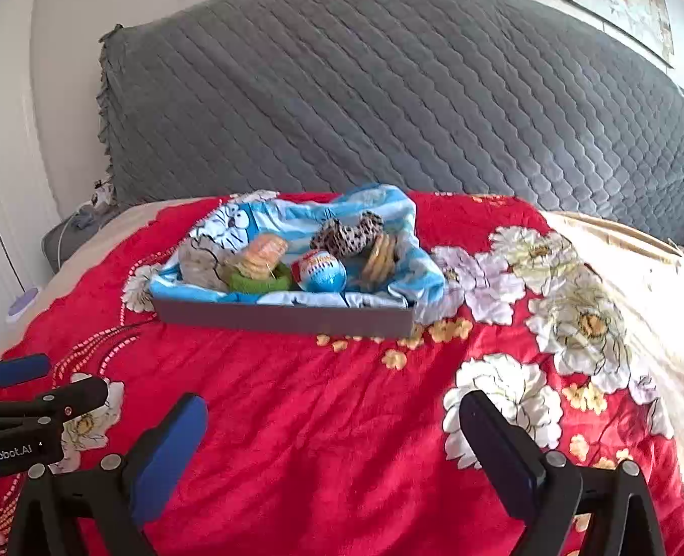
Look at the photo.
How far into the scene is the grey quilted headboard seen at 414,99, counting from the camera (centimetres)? 57cm
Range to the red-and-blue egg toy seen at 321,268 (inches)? 12in
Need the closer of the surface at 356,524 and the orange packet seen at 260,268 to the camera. the surface at 356,524
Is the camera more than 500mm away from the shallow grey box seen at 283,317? no
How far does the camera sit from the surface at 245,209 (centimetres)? 48cm
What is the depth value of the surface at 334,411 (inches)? 9in
